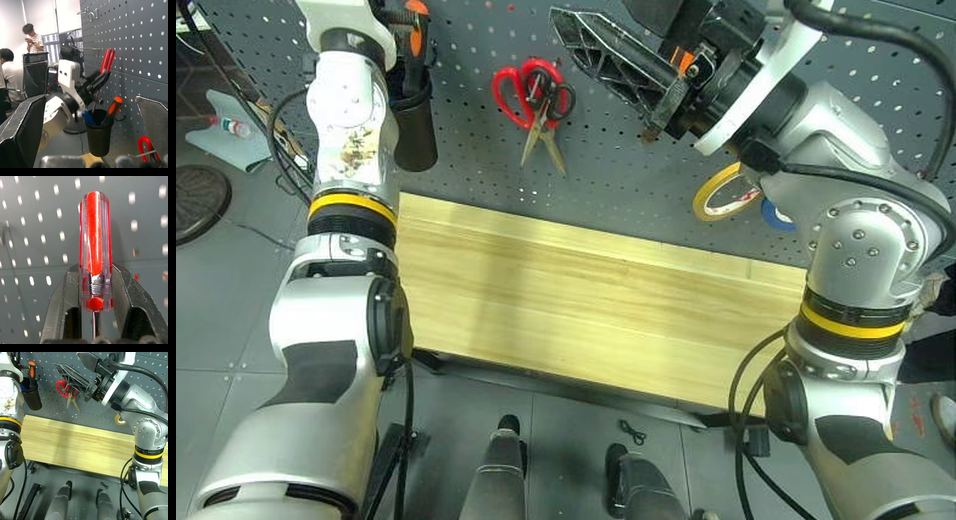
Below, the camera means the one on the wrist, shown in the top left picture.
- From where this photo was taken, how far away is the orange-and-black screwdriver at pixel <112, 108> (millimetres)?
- Roughly 370 mm.
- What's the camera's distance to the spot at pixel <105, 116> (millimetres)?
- Roughly 380 mm.
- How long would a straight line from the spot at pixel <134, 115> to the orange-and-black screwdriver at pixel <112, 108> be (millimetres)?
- Roughly 58 mm.
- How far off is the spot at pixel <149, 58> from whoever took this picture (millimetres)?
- Roughly 283 mm.
